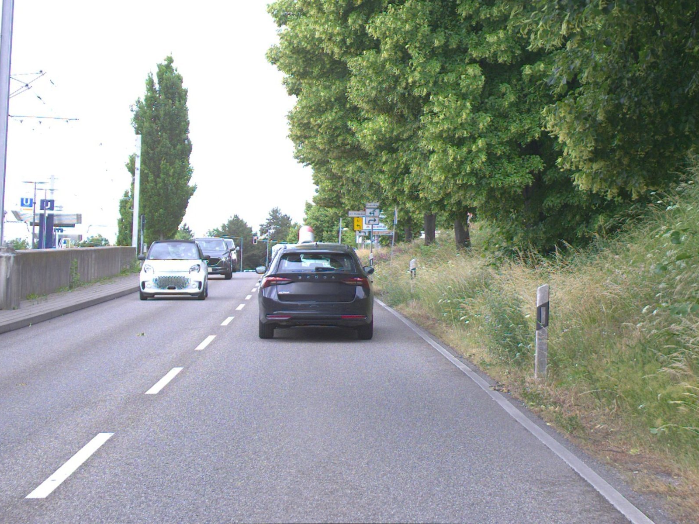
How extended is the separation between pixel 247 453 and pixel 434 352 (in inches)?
399

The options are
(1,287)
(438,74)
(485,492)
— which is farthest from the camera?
(1,287)

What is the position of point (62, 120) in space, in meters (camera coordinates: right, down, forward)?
(-9.91, -4.84, 51.52)

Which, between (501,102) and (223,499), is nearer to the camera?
(223,499)

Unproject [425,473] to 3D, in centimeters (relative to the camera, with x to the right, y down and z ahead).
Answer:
(51, 140, 1000)

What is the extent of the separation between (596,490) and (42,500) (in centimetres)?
341

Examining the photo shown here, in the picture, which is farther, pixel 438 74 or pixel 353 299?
pixel 438 74

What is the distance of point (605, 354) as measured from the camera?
15.7 meters

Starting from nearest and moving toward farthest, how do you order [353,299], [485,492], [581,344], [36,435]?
[485,492], [36,435], [581,344], [353,299]

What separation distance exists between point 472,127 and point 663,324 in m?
11.3

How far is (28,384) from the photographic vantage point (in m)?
15.9

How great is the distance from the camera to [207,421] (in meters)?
12.6

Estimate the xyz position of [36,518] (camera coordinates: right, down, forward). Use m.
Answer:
(-1.74, 1.42, 8.34)

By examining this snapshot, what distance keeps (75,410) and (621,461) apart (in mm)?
5206

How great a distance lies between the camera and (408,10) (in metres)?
25.6

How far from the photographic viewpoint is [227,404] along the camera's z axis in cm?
1398

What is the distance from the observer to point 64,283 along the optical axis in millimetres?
35850

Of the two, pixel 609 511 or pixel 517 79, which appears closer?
pixel 609 511

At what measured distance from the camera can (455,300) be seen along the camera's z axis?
30.4 meters

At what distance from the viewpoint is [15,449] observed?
10974 mm

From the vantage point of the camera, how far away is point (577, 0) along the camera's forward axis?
12.0 m

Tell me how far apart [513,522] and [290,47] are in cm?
3726

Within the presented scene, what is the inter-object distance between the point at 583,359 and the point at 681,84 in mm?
3033
